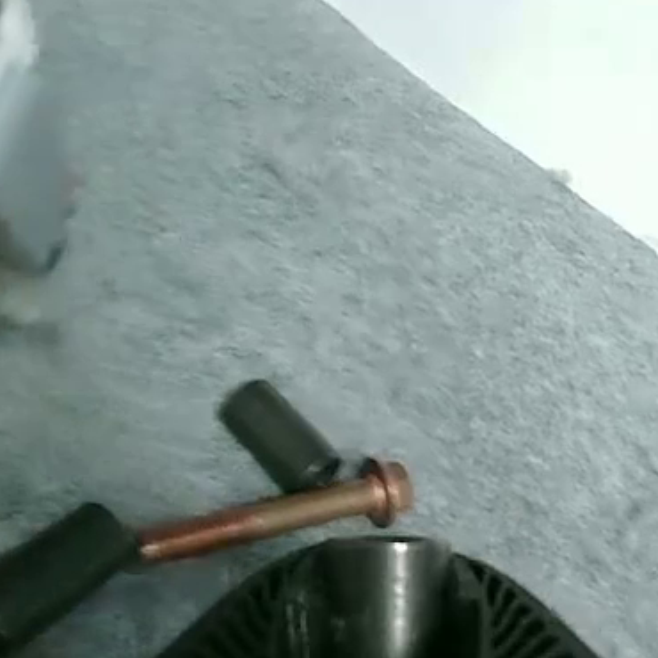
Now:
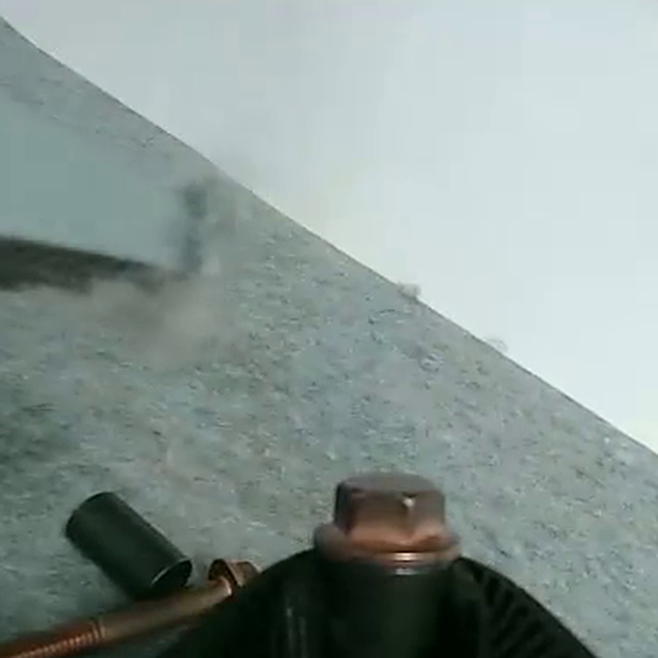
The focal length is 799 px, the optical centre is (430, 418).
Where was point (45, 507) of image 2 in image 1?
[202, 390]
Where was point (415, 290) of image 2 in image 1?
[565, 177]
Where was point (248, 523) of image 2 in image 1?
[396, 421]
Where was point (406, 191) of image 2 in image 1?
[569, 64]
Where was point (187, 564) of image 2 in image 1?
[336, 460]
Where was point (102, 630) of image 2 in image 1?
[255, 520]
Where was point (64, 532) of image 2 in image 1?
[220, 416]
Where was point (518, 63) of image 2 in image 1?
out of view
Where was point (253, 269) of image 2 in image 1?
[400, 147]
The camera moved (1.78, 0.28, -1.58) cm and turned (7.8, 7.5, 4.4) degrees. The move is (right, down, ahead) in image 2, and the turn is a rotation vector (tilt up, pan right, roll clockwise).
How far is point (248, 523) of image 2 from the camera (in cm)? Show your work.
In image 1: (396, 421)
Lens distortion: small
Corrected for the turn = (396, 421) rotated by (-7.8, -7.5, -4.4) degrees = (294, 538)
Disparity in x = 294 − 248 = 46 px
Pixels from centre = 294 − 430 = -136 px
Depth = (focal length × move right − pixels from centre × move ahead) ÷ disparity = (799 × 1.78 − (-136) × (-1.58)) ÷ 46 = (1422.22 − 214.88) ÷ 46 = 1207.34 ÷ 46 = 26.2 cm
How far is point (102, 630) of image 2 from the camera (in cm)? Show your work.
In image 1: (255, 520)
Lens distortion: small
Corrected for the turn = (255, 520) rotated by (-7.8, -7.5, -4.4) degrees = (148, 658)
Disparity in x = 148 − 102 = 46 px
Pixels from centre = 148 − 430 = -282 px
Depth = (focal length × move right − pixels from centre × move ahead) ÷ disparity = (799 × 1.78 − (-282) × (-1.58)) ÷ 46 = (1422.22 − 445.56) ÷ 46 = 976.66 ÷ 46 = 21.2 cm
